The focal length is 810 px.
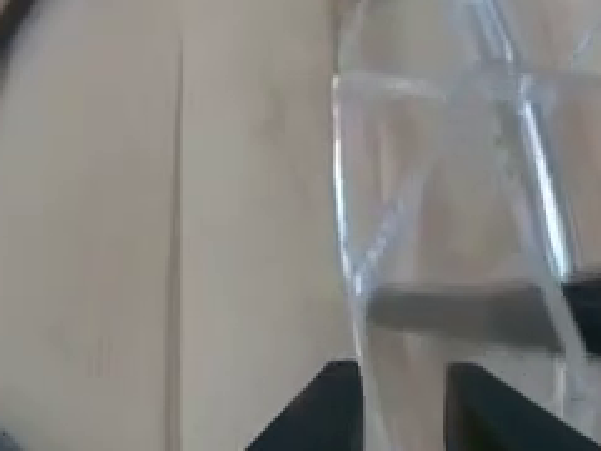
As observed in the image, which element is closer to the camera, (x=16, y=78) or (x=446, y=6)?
(x=16, y=78)

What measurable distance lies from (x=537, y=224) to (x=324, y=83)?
7.1cm

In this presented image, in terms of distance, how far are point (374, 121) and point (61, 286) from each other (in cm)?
9.7

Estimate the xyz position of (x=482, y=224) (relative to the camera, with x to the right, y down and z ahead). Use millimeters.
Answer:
(49, 0, 217)

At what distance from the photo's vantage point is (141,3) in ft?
0.768

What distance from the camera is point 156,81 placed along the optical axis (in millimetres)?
219

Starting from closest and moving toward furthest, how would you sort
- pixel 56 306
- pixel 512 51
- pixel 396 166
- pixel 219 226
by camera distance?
1. pixel 56 306
2. pixel 219 226
3. pixel 396 166
4. pixel 512 51

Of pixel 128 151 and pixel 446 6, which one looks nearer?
pixel 128 151

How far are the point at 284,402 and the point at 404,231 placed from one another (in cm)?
5.8

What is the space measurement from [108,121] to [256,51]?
50mm

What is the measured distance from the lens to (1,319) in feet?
0.569

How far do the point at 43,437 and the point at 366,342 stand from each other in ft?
0.242

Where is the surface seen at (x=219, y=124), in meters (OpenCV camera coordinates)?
(-0.021, -0.027, 0.216)

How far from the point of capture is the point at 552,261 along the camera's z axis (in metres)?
0.214

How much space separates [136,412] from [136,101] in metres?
0.084

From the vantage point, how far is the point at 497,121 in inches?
9.43

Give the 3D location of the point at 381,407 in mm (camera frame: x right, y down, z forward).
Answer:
(18, 41, 181)

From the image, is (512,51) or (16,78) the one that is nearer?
(16,78)

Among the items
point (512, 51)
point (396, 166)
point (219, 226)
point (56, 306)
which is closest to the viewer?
point (56, 306)

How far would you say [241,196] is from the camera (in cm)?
20.5

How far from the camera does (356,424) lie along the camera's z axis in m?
0.085

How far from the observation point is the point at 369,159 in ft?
0.724

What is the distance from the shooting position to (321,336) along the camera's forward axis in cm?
18.8
